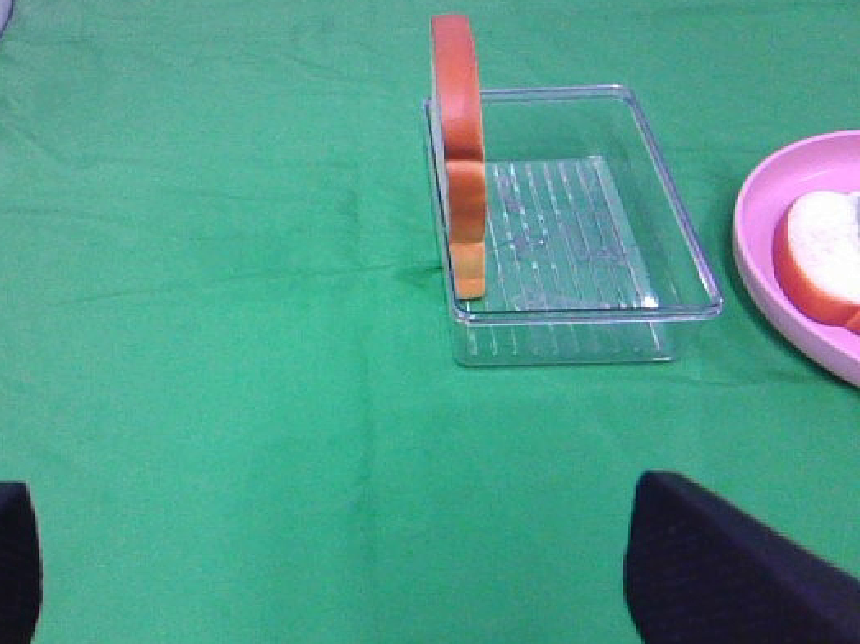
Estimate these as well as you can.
what in-plane offset gets the end effector aligned with the slice at pixel (x=456, y=81) in the wrist cam view
Give it in centimetres.
right by 6.6 centimeters / up by 4.1 centimeters

If the gripper moves 40 centimeters in the direction it points, is it still short of the slice at pixel (x=456, y=81), or not? Reply YES or NO.
NO

